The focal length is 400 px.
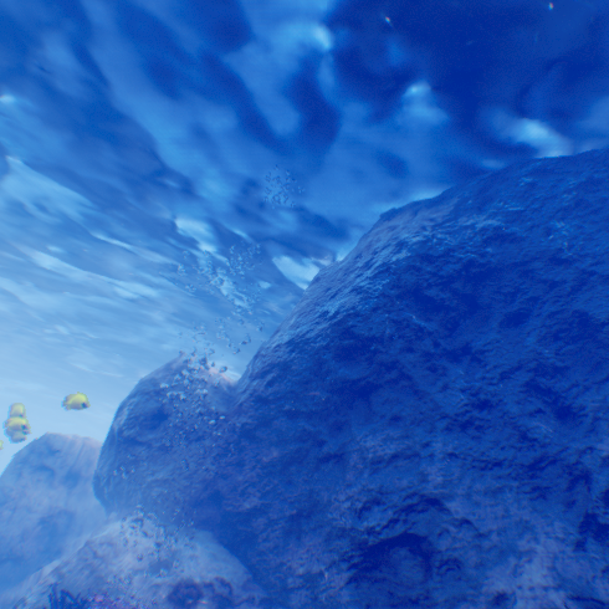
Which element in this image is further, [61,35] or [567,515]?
[61,35]

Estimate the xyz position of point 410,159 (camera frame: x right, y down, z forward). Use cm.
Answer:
(244, -331, 892)

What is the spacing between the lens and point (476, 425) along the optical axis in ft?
22.8

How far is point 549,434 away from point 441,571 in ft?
9.23

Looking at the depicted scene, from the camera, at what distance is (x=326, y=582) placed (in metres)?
6.29

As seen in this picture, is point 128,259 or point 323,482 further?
point 128,259

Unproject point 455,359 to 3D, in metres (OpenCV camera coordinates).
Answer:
(3.00, 1.09, 7.72)

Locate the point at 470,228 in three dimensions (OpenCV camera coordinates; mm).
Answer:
(3497, -1607, 8146)

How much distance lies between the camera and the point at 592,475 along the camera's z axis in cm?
581

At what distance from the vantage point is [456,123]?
26.0 ft

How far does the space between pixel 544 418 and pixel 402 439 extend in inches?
97.9

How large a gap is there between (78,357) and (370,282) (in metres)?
26.8

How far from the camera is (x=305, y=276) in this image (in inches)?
551

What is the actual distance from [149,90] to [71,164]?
4.19 m

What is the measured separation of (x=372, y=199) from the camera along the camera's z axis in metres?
10.2

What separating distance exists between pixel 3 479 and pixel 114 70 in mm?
11045

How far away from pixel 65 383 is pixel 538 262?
39978mm

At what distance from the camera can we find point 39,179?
1243 centimetres

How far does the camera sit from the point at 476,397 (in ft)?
23.7

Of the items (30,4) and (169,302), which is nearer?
(30,4)

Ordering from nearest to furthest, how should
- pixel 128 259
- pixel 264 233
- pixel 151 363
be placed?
1. pixel 264 233
2. pixel 128 259
3. pixel 151 363

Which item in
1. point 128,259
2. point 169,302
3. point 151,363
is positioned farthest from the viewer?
point 151,363

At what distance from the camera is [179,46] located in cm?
788
